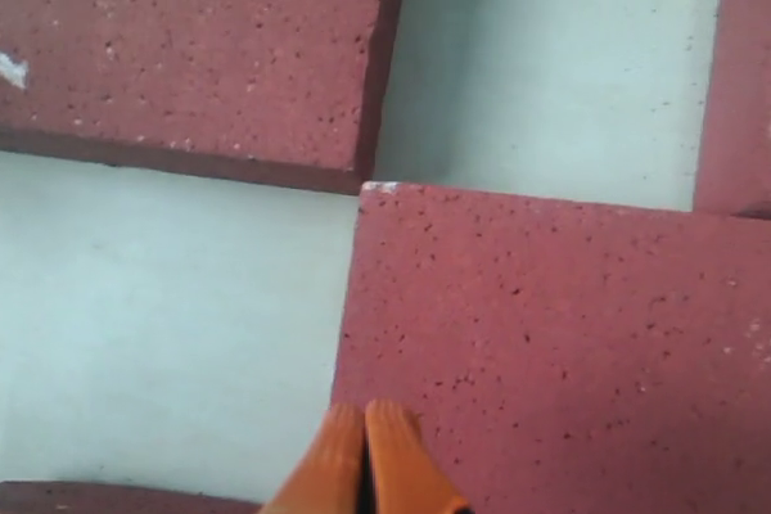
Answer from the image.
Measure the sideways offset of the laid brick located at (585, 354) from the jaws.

Right: 0.064 meters.

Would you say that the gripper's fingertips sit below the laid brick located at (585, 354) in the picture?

Yes.

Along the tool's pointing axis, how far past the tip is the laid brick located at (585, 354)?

Roughly 0.065 meters.

